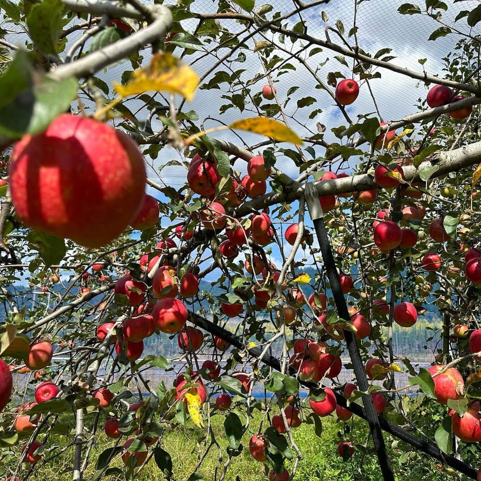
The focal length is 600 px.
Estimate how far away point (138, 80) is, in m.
0.342
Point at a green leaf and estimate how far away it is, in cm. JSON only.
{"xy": [48, 246], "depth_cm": 66.0}
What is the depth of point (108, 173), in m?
0.403
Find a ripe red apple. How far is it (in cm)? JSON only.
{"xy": [77, 180], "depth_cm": 39.9}
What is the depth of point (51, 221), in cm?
41.0
